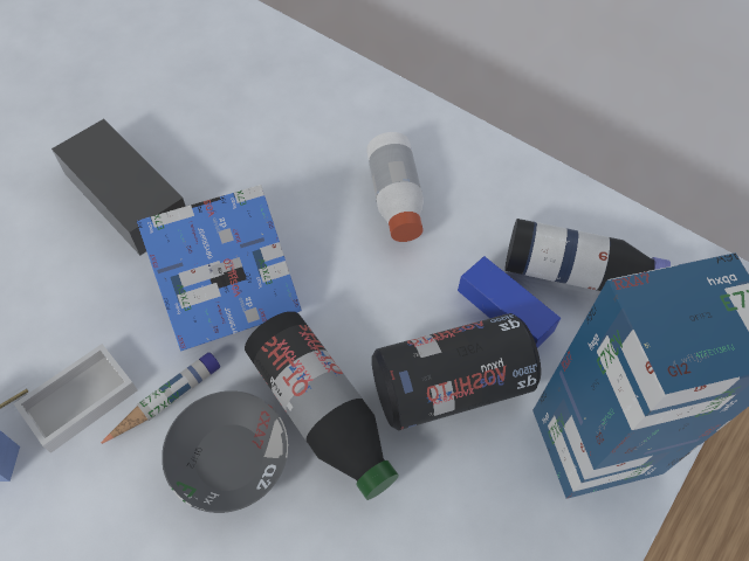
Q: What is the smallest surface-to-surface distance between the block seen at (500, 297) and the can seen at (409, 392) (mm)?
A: 6 mm
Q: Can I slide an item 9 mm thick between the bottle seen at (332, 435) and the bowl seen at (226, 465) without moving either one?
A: no
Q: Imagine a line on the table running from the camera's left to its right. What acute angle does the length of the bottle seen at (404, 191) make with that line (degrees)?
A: 81 deg
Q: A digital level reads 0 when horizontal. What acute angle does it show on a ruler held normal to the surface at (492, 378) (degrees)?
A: 46 deg
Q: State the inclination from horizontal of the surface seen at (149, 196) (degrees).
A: 0 deg
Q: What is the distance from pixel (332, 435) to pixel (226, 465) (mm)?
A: 96 mm
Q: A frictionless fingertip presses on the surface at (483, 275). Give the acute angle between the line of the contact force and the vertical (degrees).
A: 0 deg
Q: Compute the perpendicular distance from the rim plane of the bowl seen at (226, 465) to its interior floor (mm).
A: 19 mm
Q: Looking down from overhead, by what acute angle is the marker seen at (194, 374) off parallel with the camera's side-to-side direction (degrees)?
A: 42 deg
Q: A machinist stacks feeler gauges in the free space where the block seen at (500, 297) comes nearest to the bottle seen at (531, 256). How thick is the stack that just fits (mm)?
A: 7 mm
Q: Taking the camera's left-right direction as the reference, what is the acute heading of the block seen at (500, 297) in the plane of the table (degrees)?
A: 46 deg
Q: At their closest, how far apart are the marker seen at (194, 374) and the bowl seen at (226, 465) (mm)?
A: 23 mm
